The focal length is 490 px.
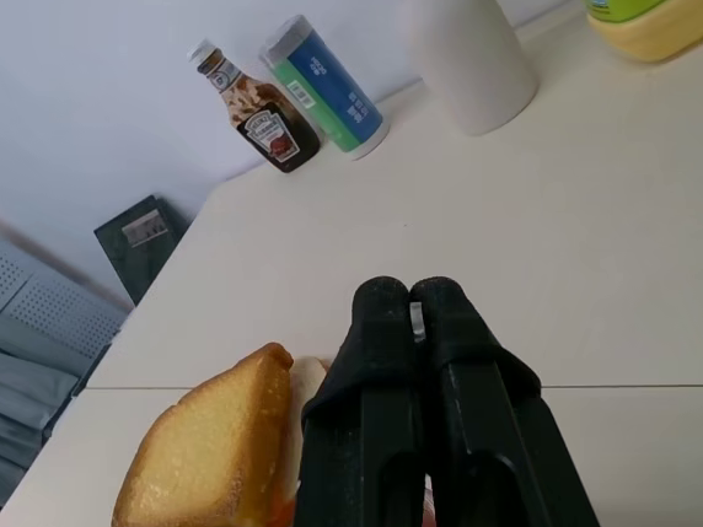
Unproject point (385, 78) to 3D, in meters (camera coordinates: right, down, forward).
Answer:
(0.040, -0.221, 0.575)

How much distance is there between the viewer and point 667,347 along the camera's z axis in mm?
201

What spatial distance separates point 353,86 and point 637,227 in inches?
12.98

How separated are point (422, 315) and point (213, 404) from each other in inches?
10.66

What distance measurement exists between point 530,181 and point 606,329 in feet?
0.434

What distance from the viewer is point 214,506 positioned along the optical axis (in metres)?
0.253

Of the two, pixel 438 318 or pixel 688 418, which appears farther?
pixel 688 418

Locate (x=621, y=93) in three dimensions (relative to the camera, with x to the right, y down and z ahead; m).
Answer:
(0.180, -0.113, 0.318)

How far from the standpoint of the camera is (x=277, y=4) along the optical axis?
1.788 feet

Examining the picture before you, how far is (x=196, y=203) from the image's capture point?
926 millimetres

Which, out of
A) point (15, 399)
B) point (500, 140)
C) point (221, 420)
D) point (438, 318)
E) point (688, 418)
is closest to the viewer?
point (438, 318)

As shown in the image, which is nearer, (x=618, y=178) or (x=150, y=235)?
(x=618, y=178)

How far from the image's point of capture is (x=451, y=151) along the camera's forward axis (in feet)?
1.356

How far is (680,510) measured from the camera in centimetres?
16.5

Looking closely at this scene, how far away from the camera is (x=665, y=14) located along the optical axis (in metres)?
0.280

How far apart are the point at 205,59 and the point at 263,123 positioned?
9.6 cm

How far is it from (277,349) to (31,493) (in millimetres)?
445

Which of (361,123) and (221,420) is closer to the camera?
(221,420)

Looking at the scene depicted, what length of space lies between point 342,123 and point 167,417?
0.319 meters

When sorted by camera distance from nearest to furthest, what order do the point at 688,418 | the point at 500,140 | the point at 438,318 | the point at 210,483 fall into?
1. the point at 438,318
2. the point at 688,418
3. the point at 210,483
4. the point at 500,140

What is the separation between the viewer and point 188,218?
98.1cm

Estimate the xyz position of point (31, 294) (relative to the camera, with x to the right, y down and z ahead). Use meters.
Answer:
(-0.888, 0.086, 1.348)

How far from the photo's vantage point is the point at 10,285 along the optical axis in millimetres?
1322
